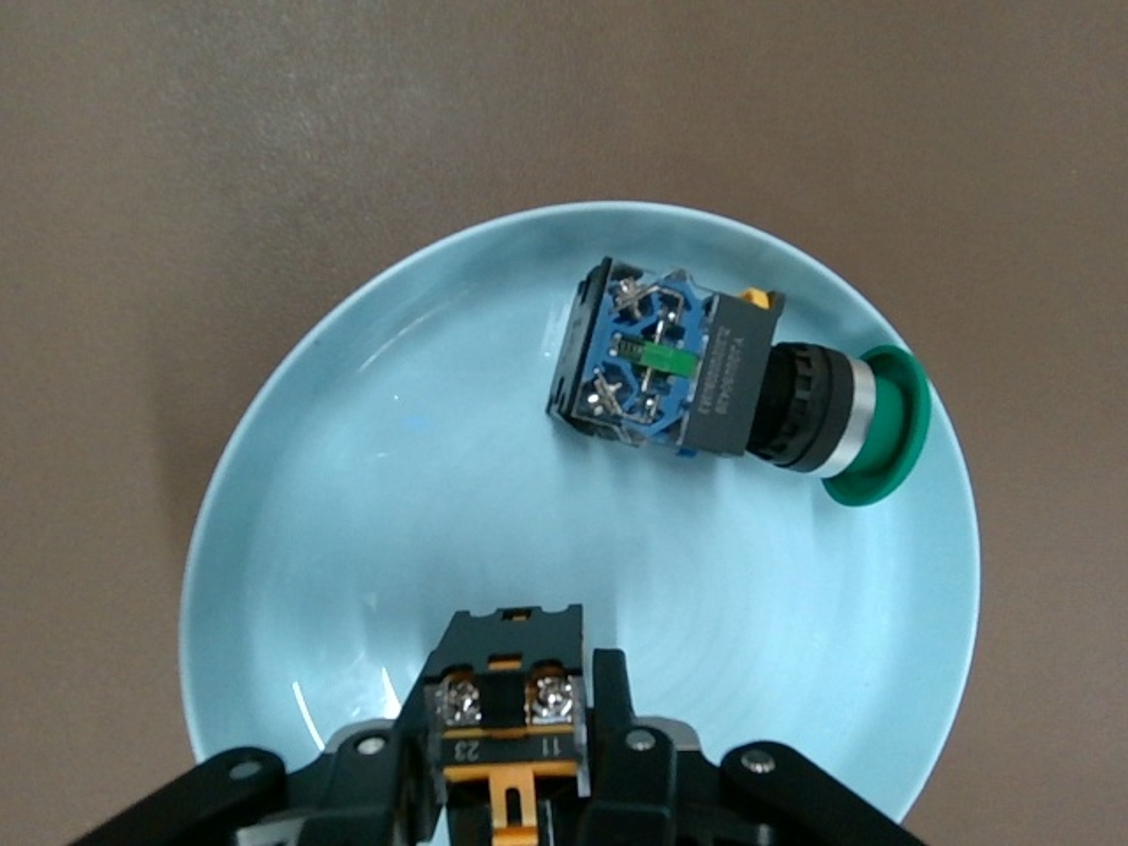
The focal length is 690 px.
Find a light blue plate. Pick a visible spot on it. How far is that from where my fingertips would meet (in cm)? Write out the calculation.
Where the fingertips would meet: at (526, 688), depth ≈ 16.4 cm
Light blue plate: at (397, 485), depth ≈ 15.6 cm
Ahead = object depth - fingertip depth = 15.6 - 16.4 = -0.8 cm
Right of the fingertips ≈ -2.9 cm
Down from the fingertips ≈ -5.0 cm
Straight-line distance = sqrt(ahead^2 + right^2 + down^2) = sqrt((-0.8)^2 + (-2.9)^2 + (-5.0)^2) = 5.8 cm
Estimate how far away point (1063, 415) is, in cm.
19.6
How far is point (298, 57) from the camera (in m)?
0.15
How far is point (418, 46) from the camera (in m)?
0.15
